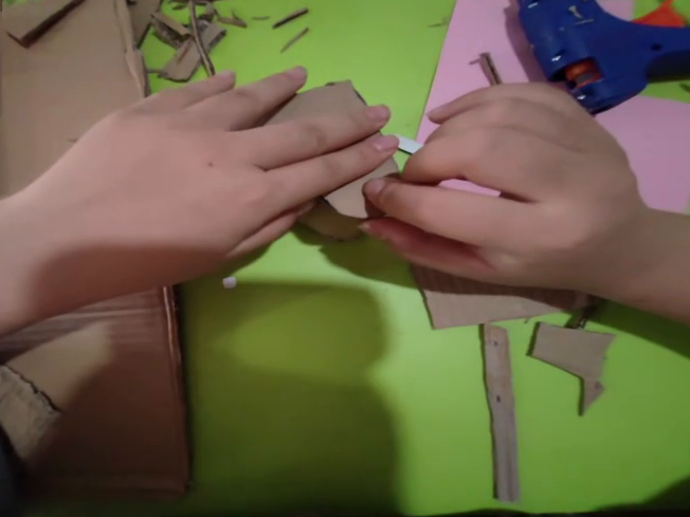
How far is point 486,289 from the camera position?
0.21m

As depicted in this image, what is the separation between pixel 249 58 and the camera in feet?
0.71

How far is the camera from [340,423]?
19.6 centimetres

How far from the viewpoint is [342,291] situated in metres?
0.21

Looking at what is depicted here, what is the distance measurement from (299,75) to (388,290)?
15.4cm

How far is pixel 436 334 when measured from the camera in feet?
0.69

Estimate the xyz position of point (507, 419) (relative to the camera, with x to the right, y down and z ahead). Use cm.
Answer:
(8.6, 11.8, 20.6)

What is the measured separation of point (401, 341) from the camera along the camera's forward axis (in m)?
0.21

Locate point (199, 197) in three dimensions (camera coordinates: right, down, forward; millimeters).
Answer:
(-46, -25, 97)

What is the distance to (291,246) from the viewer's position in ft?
0.68

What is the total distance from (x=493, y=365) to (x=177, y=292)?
0.19 m

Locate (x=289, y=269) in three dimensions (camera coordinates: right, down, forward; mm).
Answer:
(-36, 9, 206)

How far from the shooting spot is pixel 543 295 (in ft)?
0.71

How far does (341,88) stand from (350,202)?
7.2 cm

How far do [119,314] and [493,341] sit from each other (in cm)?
22.3

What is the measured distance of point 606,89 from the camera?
21.2 cm

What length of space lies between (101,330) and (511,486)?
26.1 centimetres
